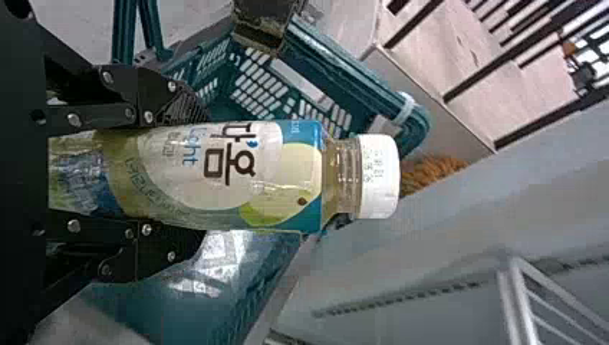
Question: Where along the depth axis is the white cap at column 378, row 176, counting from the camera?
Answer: Maybe 13.6 cm.

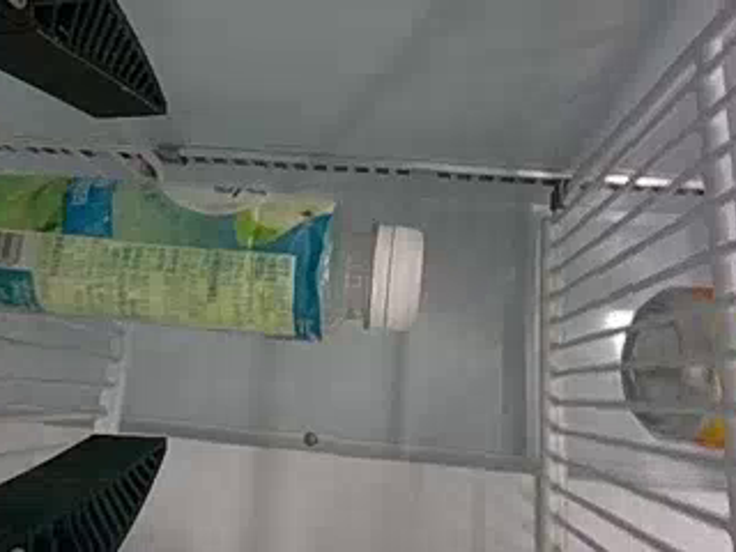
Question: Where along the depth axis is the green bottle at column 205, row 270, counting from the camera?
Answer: Maybe 17.2 cm.

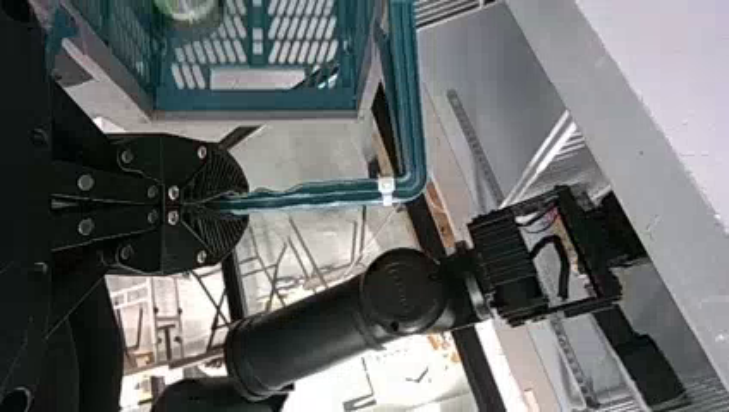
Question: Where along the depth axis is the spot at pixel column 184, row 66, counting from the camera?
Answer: Maybe 35.5 cm.

